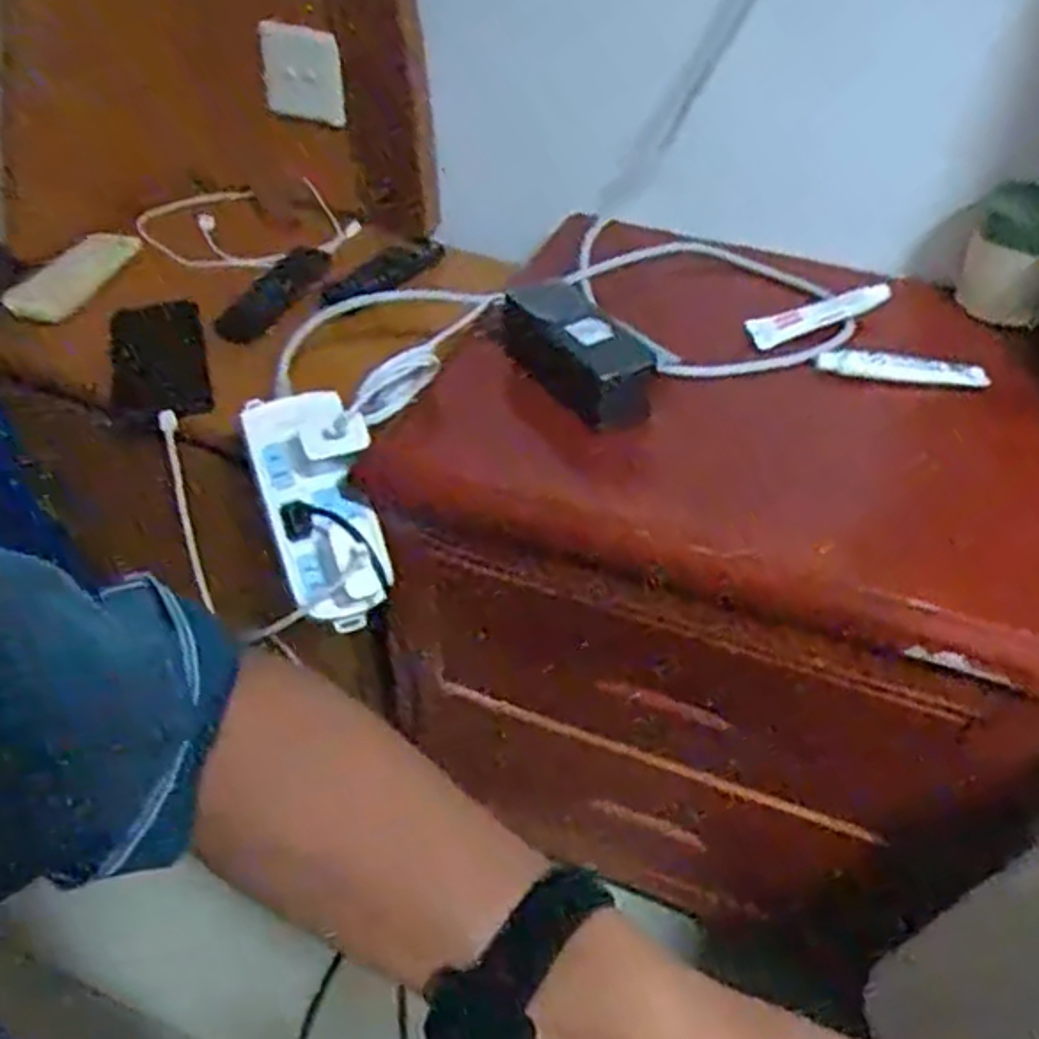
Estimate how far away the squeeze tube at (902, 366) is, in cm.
81.8
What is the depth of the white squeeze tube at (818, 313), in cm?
86.8
